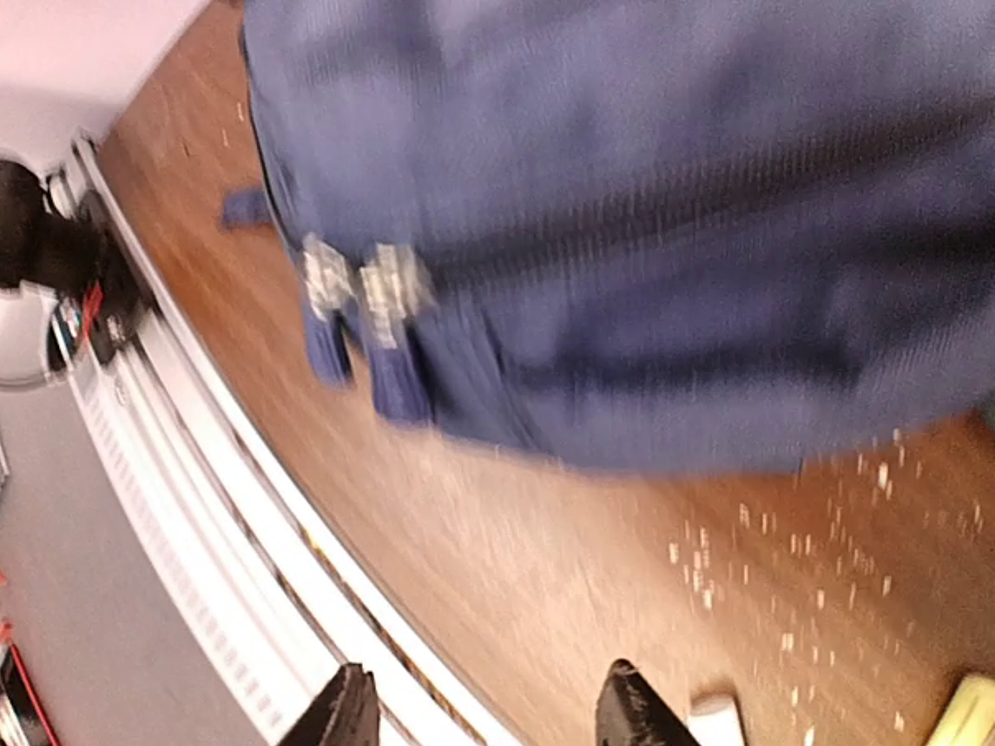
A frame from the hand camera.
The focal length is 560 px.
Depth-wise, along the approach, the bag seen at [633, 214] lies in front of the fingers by 1.0 cm.
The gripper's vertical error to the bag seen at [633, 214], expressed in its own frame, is 8.0 cm up.
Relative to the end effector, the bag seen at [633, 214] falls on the right.
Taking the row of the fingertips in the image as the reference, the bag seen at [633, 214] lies above it.
